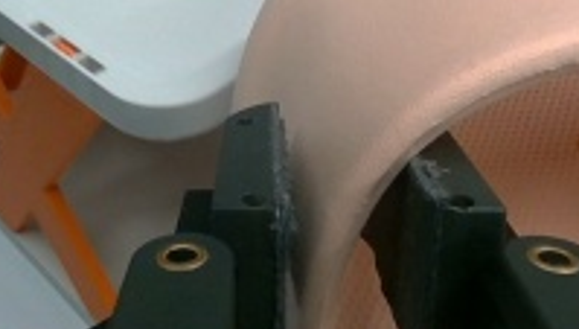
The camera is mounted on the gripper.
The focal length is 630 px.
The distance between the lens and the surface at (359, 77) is 0.094 m.
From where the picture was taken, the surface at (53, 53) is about 0.190 m away.
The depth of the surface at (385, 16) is 0.101 m.
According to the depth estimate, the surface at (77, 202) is 0.362 m from the camera.
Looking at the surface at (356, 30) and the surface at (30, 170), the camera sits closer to the surface at (356, 30).
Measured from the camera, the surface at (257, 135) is 0.095 m away.
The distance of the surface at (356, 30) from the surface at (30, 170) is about 0.201 m.
